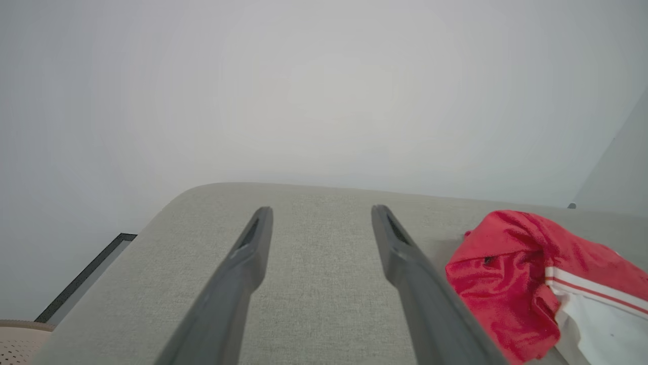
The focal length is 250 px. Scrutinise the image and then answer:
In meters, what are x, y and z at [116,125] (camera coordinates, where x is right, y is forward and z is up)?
(-0.497, 0.584, 0.125)

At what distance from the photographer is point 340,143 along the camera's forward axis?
1.889ft

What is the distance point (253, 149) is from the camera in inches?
23.03

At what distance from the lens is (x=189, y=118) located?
0.56 metres

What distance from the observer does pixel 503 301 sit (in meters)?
0.25

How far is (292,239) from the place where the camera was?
35.0 cm

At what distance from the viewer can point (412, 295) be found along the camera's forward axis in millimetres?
68

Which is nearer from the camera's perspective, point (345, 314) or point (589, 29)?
point (345, 314)

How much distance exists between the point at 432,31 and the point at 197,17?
1.477ft

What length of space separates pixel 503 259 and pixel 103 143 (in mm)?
844

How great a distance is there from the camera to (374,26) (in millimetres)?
468

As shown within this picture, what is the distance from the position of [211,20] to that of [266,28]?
0.10 m

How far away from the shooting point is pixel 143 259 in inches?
12.66

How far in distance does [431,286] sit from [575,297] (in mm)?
285

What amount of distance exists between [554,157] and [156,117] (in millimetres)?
982

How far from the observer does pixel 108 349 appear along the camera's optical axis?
0.735 feet

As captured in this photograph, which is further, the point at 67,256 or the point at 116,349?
the point at 67,256

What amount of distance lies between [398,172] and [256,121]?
1.169 ft

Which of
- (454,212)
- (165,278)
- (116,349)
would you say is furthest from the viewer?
(454,212)

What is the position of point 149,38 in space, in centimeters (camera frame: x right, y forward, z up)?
(-34.3, 47.8, 27.6)

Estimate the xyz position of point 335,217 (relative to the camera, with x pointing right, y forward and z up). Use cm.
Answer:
(2.1, 39.6, -6.5)

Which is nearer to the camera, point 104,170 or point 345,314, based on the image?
point 345,314

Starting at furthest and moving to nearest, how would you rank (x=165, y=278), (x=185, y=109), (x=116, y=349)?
(x=185, y=109) → (x=165, y=278) → (x=116, y=349)
